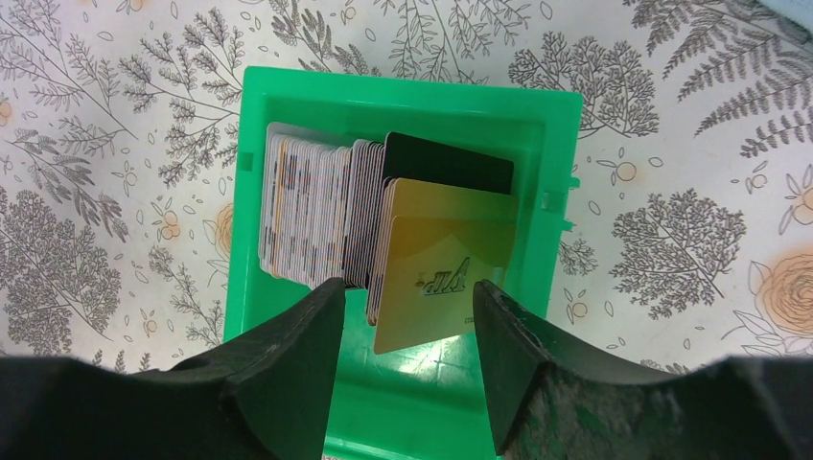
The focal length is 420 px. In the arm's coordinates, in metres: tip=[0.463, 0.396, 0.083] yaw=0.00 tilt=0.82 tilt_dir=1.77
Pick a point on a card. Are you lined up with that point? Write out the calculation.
Card: pixel (447, 253)
Spot straight below the gripper: (414, 280)
Offset right in the picture ≈ 0.011 m
Offset up in the picture ≈ 0.009 m
Picture right, in the arm's axes = (cos(yaw), sin(yaw)) = (cos(0.00), sin(0.00)) = (1.000, 0.000)
Picture up, in the arm's axes = (-sin(yaw), cos(yaw)) = (0.000, 1.000)
Move = offset right · picture right + offset up · picture up = 0.011 · (1.000, 0.000) + 0.009 · (0.000, 1.000) = (0.011, 0.009) m
Target = tip + move = (0.463, 0.396) + (0.011, 0.009) = (0.474, 0.405) m
Distance to move = √(0.011² + 0.009²) = 0.014 m
Lined up (within 0.02 m)? 0.014 < 0.02, so yes
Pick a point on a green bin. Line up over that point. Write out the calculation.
Green bin: pixel (407, 407)
Spot straight below the gripper: (414, 280)
Offset right in the picture ≈ -0.015 m
Offset up in the picture ≈ -0.080 m
Picture right, in the arm's axes = (cos(yaw), sin(yaw)) = (cos(0.00), sin(0.00)) = (1.000, 0.000)
Picture up, in the arm's axes = (-sin(yaw), cos(yaw)) = (0.000, 1.000)
Move = offset right · picture right + offset up · picture up = -0.015 · (1.000, 0.000) + (-0.080) · (0.000, 1.000) = (-0.015, -0.080) m
Target = tip + move = (0.463, 0.396) + (-0.015, -0.080) = (0.448, 0.316) m
Distance to move = √((-0.015)² + (-0.080)²) = 0.081 m
Lined up to begin with (within 0.02 m)? 0.081 ≥ 0.02, so no
